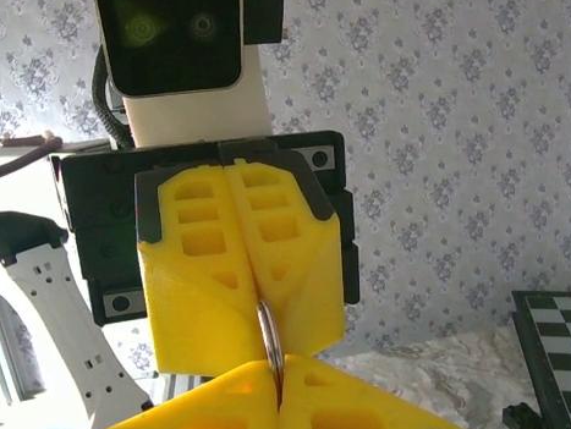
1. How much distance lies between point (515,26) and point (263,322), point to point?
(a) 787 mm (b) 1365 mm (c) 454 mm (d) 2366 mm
a
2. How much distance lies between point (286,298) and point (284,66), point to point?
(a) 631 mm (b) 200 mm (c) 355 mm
a
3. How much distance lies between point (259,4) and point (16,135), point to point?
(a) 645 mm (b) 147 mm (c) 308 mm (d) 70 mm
a
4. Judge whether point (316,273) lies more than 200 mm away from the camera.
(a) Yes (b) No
b
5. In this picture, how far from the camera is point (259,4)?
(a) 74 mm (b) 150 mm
b
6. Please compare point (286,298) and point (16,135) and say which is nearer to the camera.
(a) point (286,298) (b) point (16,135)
a
